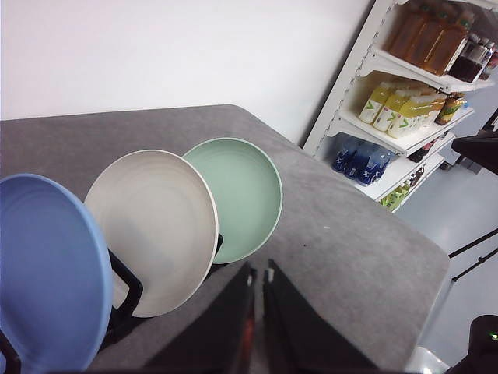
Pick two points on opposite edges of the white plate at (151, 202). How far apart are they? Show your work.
Real size ≈ 19.3 cm
Opposite edges: (129, 154), (190, 295)
Size in the image = √((190 − 129)² + (295 − 154)²) = 154 px
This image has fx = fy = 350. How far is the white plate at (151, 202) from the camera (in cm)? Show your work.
Distance from the camera = focal length × real size / size in the image = 350 × 19.3 / 154 = 43.9 cm
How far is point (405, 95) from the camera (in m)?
1.58
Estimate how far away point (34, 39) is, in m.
0.62
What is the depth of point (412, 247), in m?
0.84
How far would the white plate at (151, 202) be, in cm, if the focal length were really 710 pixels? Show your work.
Distance from the camera = focal length × real size / size in the image = 710 × 19.3 / 154 = 89.0 cm
